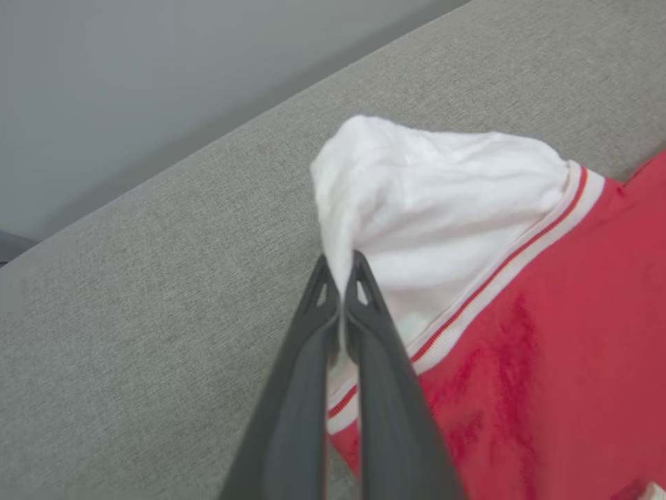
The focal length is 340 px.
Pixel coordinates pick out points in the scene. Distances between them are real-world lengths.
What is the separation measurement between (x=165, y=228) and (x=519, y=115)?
0.238 m

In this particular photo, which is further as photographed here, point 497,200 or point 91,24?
point 91,24

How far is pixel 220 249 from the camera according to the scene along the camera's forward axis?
8.00 inches

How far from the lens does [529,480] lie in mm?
146

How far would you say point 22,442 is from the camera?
0.180 meters

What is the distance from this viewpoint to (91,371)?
0.188 m

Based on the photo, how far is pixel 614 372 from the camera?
6.20 inches

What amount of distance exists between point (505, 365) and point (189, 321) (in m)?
0.167

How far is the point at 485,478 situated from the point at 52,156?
51.8 centimetres

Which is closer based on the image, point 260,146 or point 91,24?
point 260,146

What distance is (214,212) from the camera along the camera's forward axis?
21.4cm

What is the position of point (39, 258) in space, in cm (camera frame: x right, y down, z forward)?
(-20.5, 0.6, 22.9)

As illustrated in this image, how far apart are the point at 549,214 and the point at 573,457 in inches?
4.22

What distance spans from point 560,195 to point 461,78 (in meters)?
0.134

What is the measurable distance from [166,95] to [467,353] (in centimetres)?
42.0

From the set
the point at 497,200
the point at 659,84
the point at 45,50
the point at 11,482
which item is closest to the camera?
the point at 497,200

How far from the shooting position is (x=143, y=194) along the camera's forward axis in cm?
23.3

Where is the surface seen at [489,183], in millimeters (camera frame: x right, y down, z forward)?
(59, -25, 127)

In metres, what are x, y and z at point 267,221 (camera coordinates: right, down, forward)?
(-0.040, -0.018, 0.206)

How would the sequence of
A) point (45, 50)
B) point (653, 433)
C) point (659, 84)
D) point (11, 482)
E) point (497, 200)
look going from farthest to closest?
point (45, 50)
point (659, 84)
point (11, 482)
point (653, 433)
point (497, 200)

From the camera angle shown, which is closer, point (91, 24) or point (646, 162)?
point (646, 162)

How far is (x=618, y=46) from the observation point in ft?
0.745

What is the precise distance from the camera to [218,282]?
0.196 m
